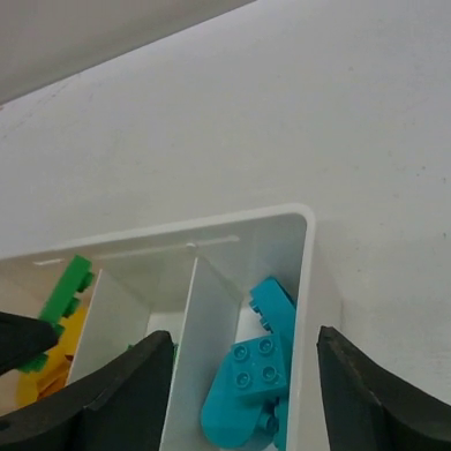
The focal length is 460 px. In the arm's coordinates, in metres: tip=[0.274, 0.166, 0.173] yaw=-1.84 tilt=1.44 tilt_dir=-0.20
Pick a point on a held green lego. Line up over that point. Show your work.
Held green lego: pixel (62, 294)
Spot straight below the gripper: (371, 434)
Gap right in the image ≈ -0.111 m
Gap up in the image ≈ 0.051 m
Image right, in the arm's axes = (cos(yaw), sin(yaw)) = (cos(-1.84), sin(-1.84)) = (-0.266, -0.964)
Image up, in the arm's axes = (-sin(yaw), cos(yaw)) = (0.964, -0.266)
Move = gap right * image right + gap up * image up = -0.111 * (-0.266, -0.964) + 0.051 * (0.964, -0.266) = (0.079, 0.093) m
Goal = tip + move = (0.274, 0.166) + (0.079, 0.093) = (0.353, 0.259) m
Distance to move = sqrt(0.079^2 + 0.093^2) = 0.122 m
Lined up before moving (within 0.02 m)? 0.122 >= 0.02, so no
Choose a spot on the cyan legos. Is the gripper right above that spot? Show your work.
Cyan legos: pixel (258, 374)
Spot straight below the gripper: (371, 434)
Gap right in the image ≈ -0.043 m
Gap up in the image ≈ 0.025 m
Image right, in the arm's axes = (cos(yaw), sin(yaw)) = (cos(-1.84), sin(-1.84)) = (-0.266, -0.964)
Image up, in the arm's axes = (-sin(yaw), cos(yaw)) = (0.964, -0.266)
Move = gap right * image right + gap up * image up = -0.043 * (-0.266, -0.964) + 0.025 * (0.964, -0.266) = (0.036, 0.035) m
Goal = tip + move = (0.274, 0.166) + (0.036, 0.035) = (0.310, 0.201) m
Distance to move = sqrt(0.036^2 + 0.035^2) = 0.050 m
Lined up (within 0.02 m)? 0.050 >= 0.02, so no
